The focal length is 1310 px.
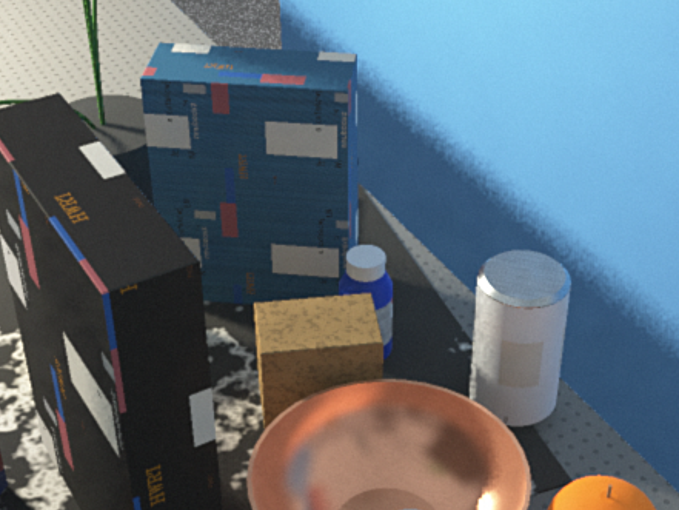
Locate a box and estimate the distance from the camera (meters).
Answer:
(314,347), 0.928 meters

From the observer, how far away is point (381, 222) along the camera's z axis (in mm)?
1194

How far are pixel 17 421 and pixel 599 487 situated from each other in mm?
438

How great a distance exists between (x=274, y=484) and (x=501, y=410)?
0.184 meters

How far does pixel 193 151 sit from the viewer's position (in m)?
1.015

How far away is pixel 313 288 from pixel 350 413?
0.166 metres

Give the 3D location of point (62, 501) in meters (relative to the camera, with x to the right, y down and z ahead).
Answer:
(-0.196, 0.174, 0.922)

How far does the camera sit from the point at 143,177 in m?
1.151

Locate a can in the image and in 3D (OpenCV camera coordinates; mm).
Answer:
[519,336], at (127, 58, 921)

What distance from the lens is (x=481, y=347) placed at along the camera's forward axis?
3.116 ft

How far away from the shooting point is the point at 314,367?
93.7cm

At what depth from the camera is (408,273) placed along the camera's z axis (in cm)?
113.3

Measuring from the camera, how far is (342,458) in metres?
0.934

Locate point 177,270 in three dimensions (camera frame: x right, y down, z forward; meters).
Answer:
(-0.084, 0.008, 0.676)

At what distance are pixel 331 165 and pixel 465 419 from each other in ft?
0.733

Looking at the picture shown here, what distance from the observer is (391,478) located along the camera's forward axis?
0.930 meters
